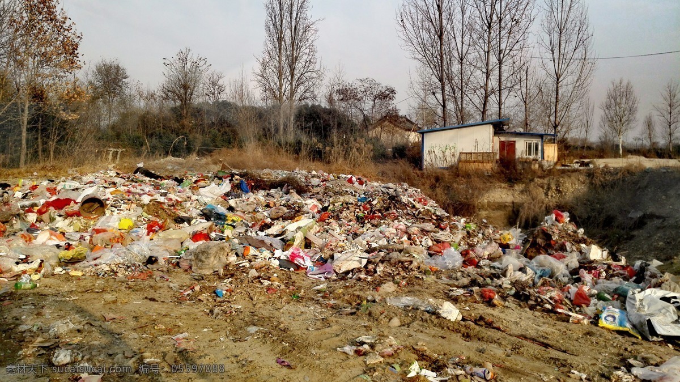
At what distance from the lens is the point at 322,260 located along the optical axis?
226 inches

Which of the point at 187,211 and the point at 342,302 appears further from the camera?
the point at 187,211

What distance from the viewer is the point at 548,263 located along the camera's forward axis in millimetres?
5633

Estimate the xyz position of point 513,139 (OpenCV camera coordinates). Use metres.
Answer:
(7.24, -2.17, 16.53)

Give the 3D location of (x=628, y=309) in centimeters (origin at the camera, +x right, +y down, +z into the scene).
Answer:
(295, 121, 404)

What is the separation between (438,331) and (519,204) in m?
10.7

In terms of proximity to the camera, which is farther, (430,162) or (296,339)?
(430,162)

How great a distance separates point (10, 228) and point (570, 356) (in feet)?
22.6

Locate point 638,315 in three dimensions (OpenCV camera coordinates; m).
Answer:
(2.92, 1.22, 3.87)

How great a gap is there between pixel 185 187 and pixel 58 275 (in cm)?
501

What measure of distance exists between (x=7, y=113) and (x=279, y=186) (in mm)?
9029

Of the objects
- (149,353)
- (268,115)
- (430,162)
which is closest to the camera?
(149,353)

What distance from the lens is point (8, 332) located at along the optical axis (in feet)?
9.67

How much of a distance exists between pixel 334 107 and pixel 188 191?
14.4 m

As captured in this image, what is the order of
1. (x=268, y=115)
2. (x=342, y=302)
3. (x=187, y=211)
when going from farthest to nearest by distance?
1. (x=268, y=115)
2. (x=187, y=211)
3. (x=342, y=302)

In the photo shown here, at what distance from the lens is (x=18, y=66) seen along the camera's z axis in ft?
38.2

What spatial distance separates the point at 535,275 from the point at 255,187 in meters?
6.79

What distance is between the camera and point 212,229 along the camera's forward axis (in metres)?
6.42

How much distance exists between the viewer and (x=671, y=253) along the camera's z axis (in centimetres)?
820

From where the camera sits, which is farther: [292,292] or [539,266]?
[539,266]

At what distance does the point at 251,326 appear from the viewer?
3.41m

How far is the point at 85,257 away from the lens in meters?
4.90

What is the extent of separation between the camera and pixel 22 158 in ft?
39.7
